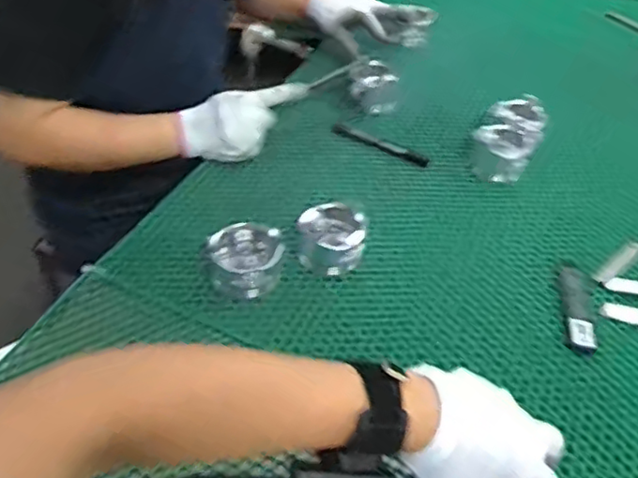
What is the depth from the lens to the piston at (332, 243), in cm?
70.4
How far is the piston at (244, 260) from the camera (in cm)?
67.4
